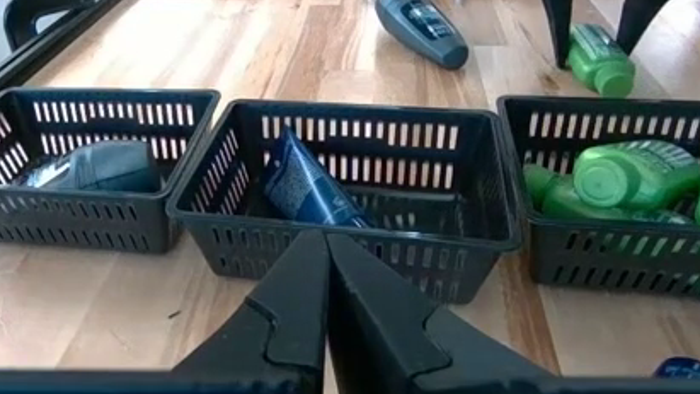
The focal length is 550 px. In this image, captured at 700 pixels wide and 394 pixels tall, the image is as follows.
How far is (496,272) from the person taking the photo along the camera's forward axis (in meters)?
0.300

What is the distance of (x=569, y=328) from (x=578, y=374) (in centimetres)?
2.5

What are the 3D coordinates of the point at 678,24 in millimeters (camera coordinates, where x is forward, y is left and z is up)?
(567, -313, 167)

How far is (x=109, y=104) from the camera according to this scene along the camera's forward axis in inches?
13.88

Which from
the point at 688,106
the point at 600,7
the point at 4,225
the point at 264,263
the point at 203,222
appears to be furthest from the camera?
the point at 600,7

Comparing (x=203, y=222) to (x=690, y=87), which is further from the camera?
(x=690, y=87)

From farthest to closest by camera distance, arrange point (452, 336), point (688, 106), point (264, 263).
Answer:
1. point (688, 106)
2. point (264, 263)
3. point (452, 336)

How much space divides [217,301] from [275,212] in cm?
7.2

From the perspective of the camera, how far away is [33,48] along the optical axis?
50.9 centimetres

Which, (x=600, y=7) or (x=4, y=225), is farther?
(x=600, y=7)

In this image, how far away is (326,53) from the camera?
529 mm

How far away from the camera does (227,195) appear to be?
1.047 feet

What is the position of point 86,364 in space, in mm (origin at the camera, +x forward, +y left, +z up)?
(248, 124, -79)

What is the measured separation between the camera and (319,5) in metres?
0.636

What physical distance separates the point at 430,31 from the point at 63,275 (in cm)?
35.9

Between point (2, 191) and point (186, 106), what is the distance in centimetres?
12.4

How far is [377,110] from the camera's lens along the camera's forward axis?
0.326 m

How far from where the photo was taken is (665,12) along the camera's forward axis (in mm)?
592

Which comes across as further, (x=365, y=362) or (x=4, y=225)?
(x=4, y=225)

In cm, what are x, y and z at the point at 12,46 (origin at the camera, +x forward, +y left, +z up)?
(57.3, 38.2, 17.0)

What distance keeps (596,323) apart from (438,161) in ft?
0.390

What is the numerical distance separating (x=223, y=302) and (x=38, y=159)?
19.8 centimetres

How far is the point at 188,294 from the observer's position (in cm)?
28.4
